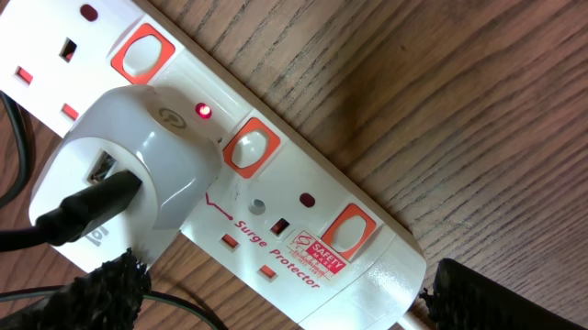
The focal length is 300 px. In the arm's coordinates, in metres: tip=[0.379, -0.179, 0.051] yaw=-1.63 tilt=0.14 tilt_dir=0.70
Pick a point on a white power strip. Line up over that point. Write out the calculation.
White power strip: at (287, 223)
Spot straight below the gripper: (298, 224)
Offset right in the picture ≈ -0.005 m
Offset up in the picture ≈ 0.000 m
Picture right, in the arm's axes = (cos(yaw), sin(yaw)) = (cos(-1.63), sin(-1.63)) = (-0.059, -0.998)
Picture up, in the arm's axes = (-sin(yaw), cos(yaw)) = (0.998, -0.059)
Move = offset right × picture right + offset up × picture up = -0.005 × (-0.059, -0.998) + 0.000 × (0.998, -0.059) = (0.000, 0.005) m
Goal = tip + move = (0.379, -0.179) + (0.000, 0.005) = (0.379, -0.174) m
Distance to move = √(0.000² + 0.005²) = 0.005 m
Lined up to begin with (within 0.02 m)? 0.005 < 0.02, so yes
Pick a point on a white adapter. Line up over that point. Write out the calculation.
White adapter: at (131, 136)
Spot straight below the gripper: (298, 224)
Offset right in the picture ≈ -0.046 m
Offset up in the picture ≈ 0.043 m
Picture right, in the arm's axes = (cos(yaw), sin(yaw)) = (cos(-1.63), sin(-1.63)) = (-0.059, -0.998)
Picture up, in the arm's axes = (-sin(yaw), cos(yaw)) = (0.998, -0.059)
Move = offset right × picture right + offset up × picture up = -0.046 × (-0.059, -0.998) + 0.043 × (0.998, -0.059) = (0.046, 0.043) m
Goal = tip + move = (0.379, -0.179) + (0.046, 0.043) = (0.425, -0.136) m
Distance to move = √(0.046² + 0.043²) = 0.063 m
Lined up to begin with (within 0.02 m)? 0.063 ≥ 0.02, so no
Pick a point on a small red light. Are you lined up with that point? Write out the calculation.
Small red light: at (203, 109)
Spot straight below the gripper: (298, 224)
Offset right in the picture ≈ -0.037 m
Offset up in the picture ≈ 0.046 m
Picture right, in the arm's axes = (cos(yaw), sin(yaw)) = (cos(-1.63), sin(-1.63)) = (-0.059, -0.998)
Picture up, in the arm's axes = (-sin(yaw), cos(yaw)) = (0.998, -0.059)
Move = offset right × picture right + offset up × picture up = -0.037 × (-0.059, -0.998) + 0.046 × (0.998, -0.059) = (0.048, 0.034) m
Goal = tip + move = (0.379, -0.179) + (0.048, 0.034) = (0.427, -0.145) m
Distance to move = √(0.048² + 0.034²) = 0.059 m
Lined up (within 0.02 m)? 0.059 ≥ 0.02, so no
